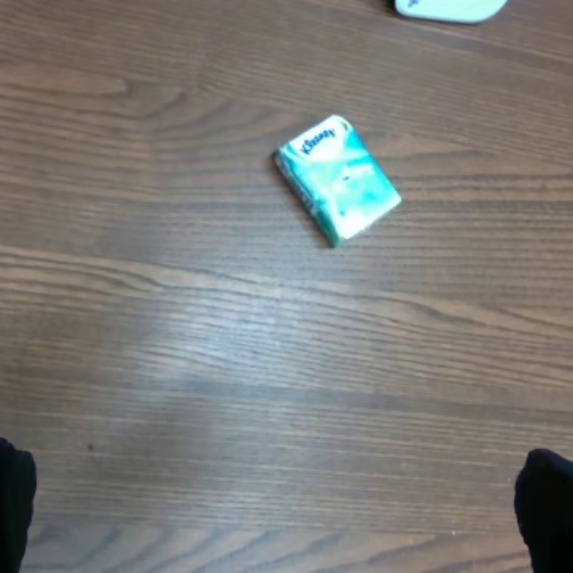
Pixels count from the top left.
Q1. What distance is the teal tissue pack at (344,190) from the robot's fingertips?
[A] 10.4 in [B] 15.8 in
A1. A

